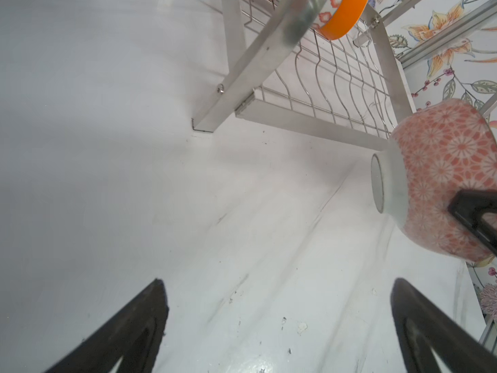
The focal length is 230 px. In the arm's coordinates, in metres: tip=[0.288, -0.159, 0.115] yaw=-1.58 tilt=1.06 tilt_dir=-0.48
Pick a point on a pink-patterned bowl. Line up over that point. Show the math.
Pink-patterned bowl: at (441, 155)
Going straight down, the gripper lands at: (186, 286)
Error right in the image ~ 0.096 m
Error up in the image ~ 0.070 m
Image right, in the arm's axes = (cos(yaw), sin(yaw)) = (cos(-1.58), sin(-1.58)) = (-0.009, -1.000)
Image up, in the arm's axes = (-sin(yaw), cos(yaw)) = (1.000, -0.009)
Move = error right * image right + error up * image up = 0.096 * (-0.009, -1.000) + 0.070 * (1.000, -0.009) = (0.069, -0.097) m
Goal = tip + move = (0.288, -0.159) + (0.069, -0.097) = (0.357, -0.256) m
Length of the move = sqrt(0.069**2 + (-0.097)**2) = 0.119 m
Lined up before moving (within 0.02 m)? 0.119 >= 0.02, so no
